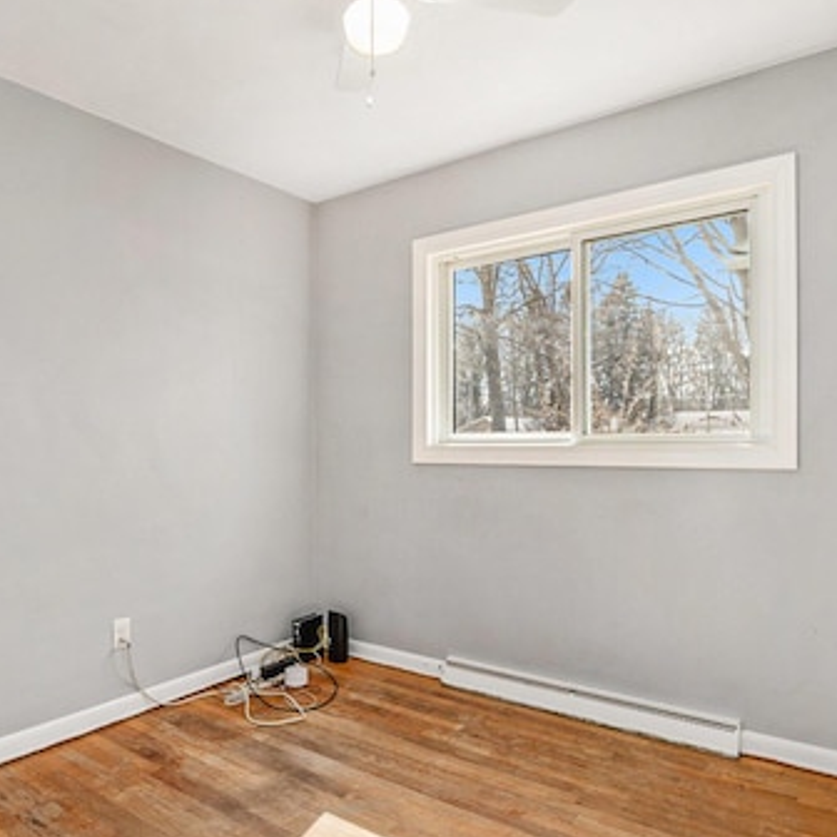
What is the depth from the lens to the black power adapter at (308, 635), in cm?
334.4
